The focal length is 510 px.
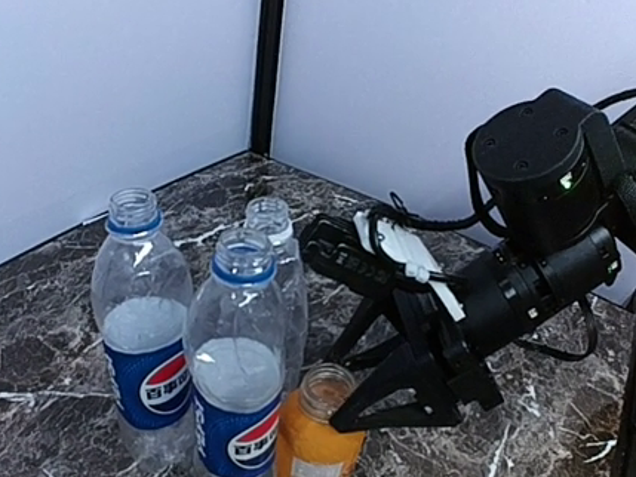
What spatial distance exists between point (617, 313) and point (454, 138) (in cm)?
36.5

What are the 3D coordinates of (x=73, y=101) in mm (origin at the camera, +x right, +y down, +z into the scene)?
(-321, -187, 607)

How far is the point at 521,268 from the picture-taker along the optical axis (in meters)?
0.27

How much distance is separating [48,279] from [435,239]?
20.75 inches

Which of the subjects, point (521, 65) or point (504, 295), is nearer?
point (504, 295)

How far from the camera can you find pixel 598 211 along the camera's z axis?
0.24m

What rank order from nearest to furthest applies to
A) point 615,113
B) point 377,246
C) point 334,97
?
point 377,246, point 615,113, point 334,97

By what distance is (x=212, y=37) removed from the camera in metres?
0.78

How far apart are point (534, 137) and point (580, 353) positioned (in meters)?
0.43

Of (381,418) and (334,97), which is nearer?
(381,418)

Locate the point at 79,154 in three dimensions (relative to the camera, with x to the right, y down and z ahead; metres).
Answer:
(-0.329, -0.120, 0.648)

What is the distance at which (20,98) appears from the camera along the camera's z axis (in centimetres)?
53.5

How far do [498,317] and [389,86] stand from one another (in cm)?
61.2

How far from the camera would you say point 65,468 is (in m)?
0.35

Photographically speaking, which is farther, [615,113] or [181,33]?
[181,33]

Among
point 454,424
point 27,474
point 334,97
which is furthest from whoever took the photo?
point 334,97

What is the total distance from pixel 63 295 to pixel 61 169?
19.8cm

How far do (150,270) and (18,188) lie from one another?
1.424 feet

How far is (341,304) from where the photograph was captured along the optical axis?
58.0 cm

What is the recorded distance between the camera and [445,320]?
27.3cm

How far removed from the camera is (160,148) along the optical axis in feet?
2.56

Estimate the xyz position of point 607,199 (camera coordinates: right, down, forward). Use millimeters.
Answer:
(157, -23, 246)

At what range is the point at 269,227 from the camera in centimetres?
32.3
